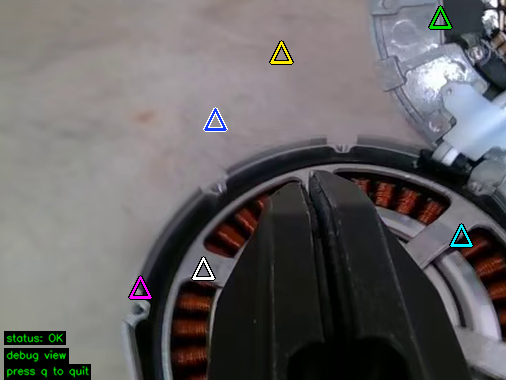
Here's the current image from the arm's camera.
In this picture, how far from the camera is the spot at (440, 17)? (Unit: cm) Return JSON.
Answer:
{"answer_cm": 10.9}
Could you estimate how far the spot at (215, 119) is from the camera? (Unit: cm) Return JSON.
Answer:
{"answer_cm": 16.2}
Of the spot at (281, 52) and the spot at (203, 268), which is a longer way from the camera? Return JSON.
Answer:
{"answer": "spot at (281, 52)"}
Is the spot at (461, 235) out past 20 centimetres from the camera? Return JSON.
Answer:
{"answer": false}
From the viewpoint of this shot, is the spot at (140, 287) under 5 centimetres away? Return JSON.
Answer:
{"answer": false}
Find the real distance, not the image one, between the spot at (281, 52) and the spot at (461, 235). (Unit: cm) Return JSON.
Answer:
{"answer_cm": 10.0}
